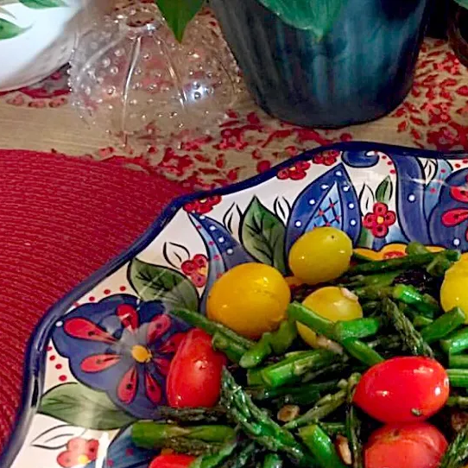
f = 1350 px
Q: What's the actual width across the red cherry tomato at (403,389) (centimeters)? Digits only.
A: 2.1
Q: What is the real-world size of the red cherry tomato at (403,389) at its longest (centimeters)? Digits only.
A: 3.1
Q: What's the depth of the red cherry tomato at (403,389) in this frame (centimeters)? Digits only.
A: 41.9
